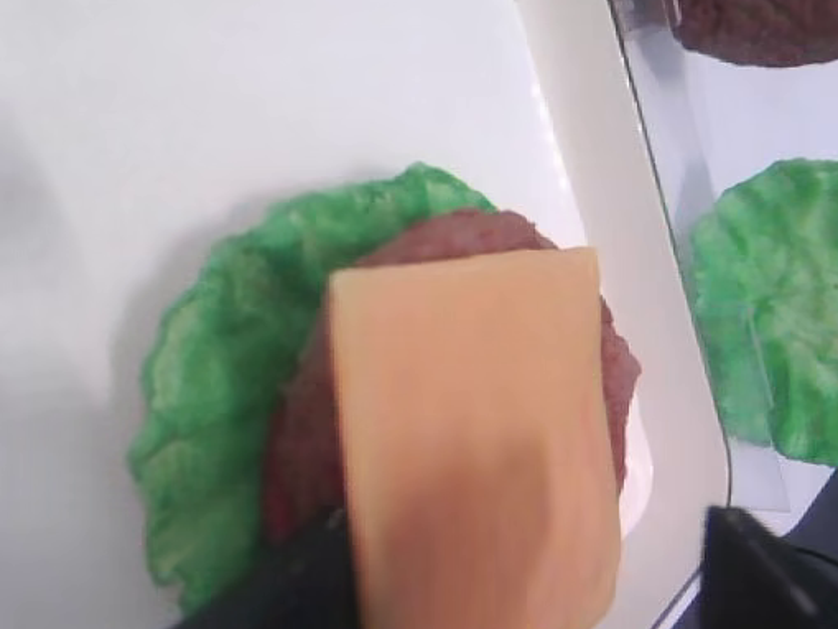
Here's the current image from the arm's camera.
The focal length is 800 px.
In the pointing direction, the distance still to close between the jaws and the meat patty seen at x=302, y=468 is 1.4 centimeters.
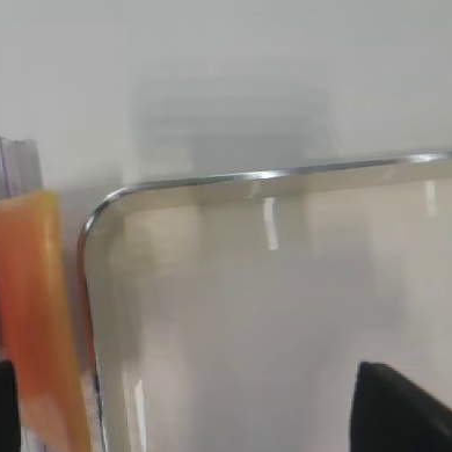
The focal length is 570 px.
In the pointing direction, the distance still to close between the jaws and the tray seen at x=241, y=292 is 12.6 centimeters.
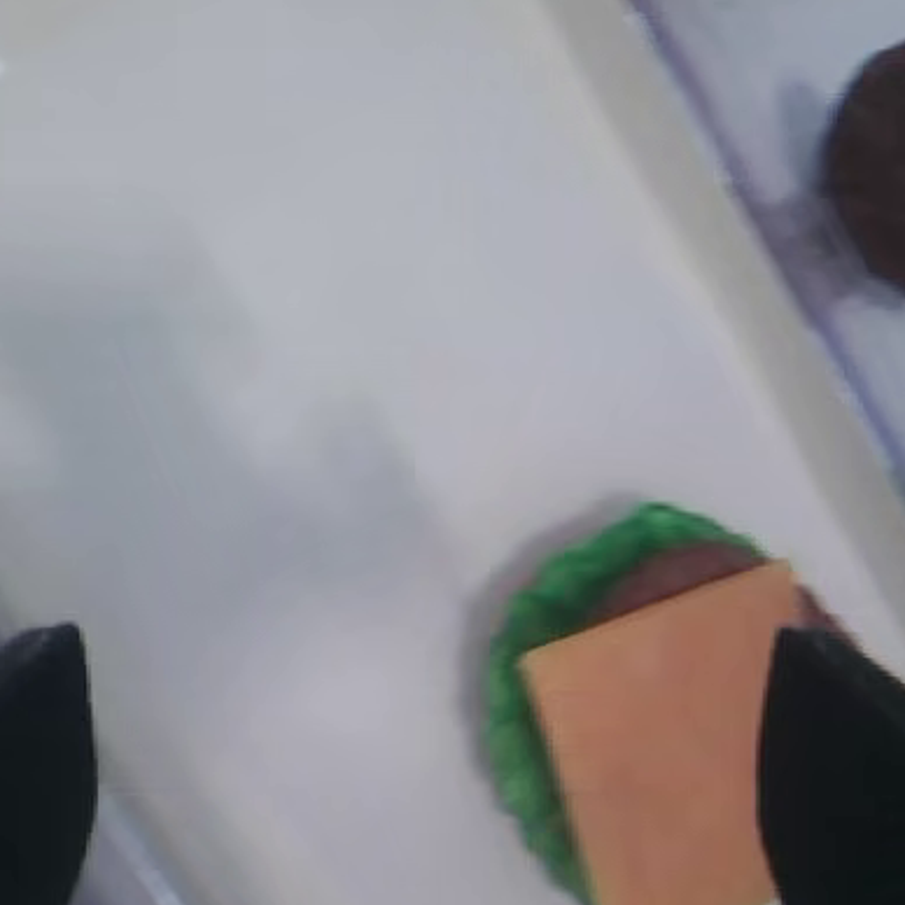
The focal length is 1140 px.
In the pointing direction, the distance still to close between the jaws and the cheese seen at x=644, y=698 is 13.7 centimeters.
